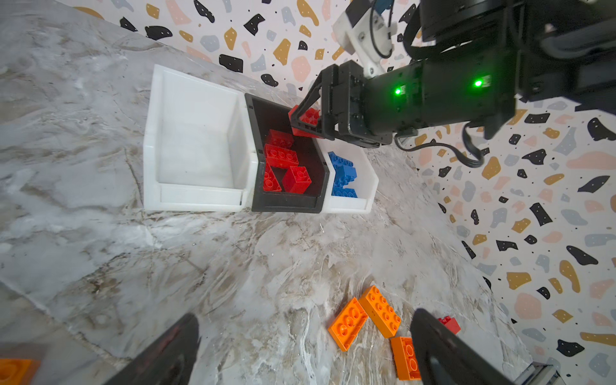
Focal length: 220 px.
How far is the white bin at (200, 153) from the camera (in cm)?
31.1
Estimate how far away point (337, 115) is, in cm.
22.1
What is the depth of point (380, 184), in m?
0.57
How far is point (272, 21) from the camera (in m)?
0.48
